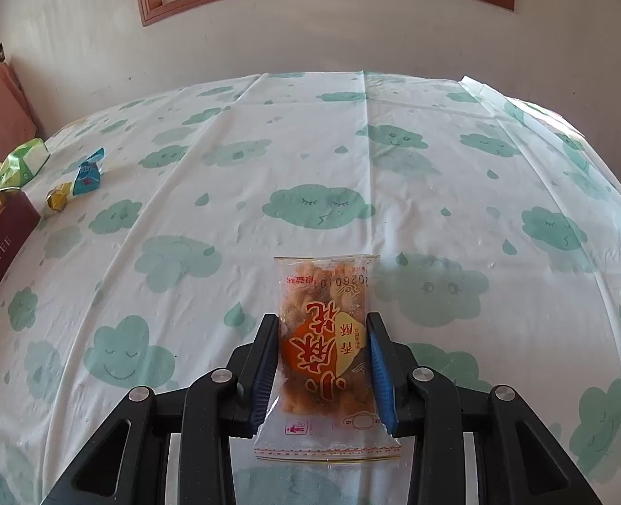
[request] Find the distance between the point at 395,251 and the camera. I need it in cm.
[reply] The camera's distance to the point at 395,251 comes out to 15.7 cm.
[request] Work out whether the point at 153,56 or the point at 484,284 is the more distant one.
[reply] Between the point at 484,284 and the point at 153,56, the one that lies farther from the camera is the point at 153,56.
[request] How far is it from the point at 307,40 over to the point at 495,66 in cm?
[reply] The point at 307,40 and the point at 495,66 are 74.2 cm apart.
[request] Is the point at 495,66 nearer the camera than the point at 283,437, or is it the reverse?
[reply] Between the point at 495,66 and the point at 283,437, the one that comes first in depth is the point at 283,437.
